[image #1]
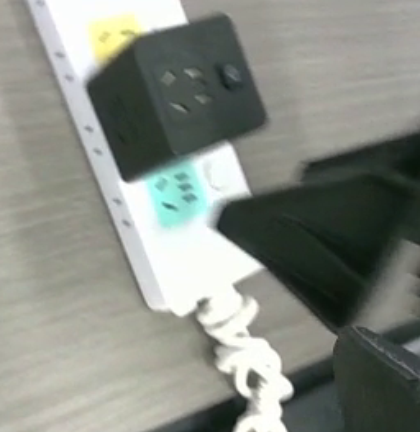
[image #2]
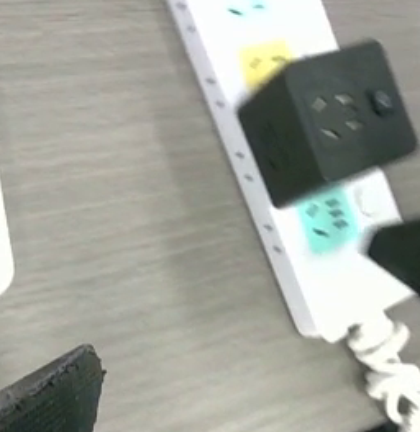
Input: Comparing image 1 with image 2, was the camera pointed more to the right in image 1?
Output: yes
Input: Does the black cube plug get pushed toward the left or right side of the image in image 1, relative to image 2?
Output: left
